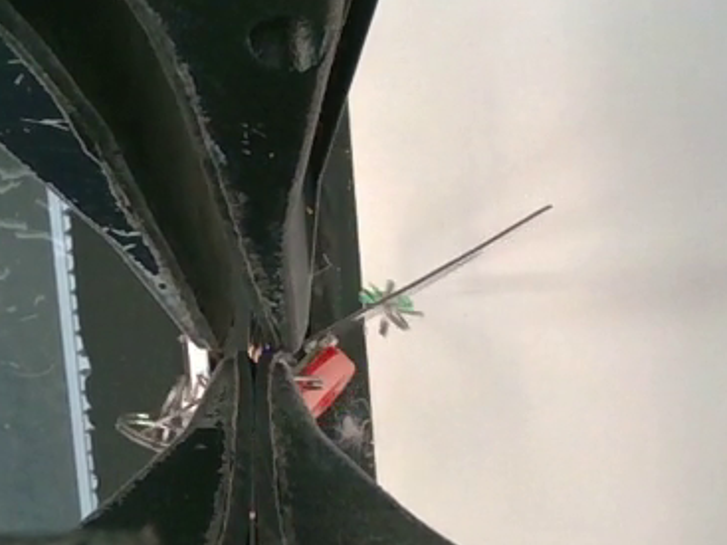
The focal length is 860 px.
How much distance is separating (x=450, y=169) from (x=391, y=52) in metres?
0.067

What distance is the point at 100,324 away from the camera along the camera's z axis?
0.450m

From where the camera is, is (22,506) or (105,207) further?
(22,506)

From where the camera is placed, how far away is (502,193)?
445 mm

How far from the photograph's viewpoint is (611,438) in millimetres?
451

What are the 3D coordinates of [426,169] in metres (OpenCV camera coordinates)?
(0.031, -0.053, 0.446)

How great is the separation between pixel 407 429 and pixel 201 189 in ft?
1.158

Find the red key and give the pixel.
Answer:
(321, 383)

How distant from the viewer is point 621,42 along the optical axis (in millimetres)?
438

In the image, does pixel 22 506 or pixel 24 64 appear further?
pixel 22 506

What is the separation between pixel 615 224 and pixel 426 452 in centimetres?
15.0

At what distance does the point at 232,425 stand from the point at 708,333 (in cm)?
38.6

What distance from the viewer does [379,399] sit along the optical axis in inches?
17.90

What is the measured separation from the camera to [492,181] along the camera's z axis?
44.5 centimetres

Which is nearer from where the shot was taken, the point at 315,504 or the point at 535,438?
the point at 315,504

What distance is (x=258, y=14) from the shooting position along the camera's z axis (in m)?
0.070

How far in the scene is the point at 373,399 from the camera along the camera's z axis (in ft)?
1.492

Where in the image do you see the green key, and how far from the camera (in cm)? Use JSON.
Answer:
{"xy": [399, 304], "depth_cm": 45.1}

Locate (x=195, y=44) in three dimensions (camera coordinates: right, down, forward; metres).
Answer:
(-0.015, -0.020, 0.073)
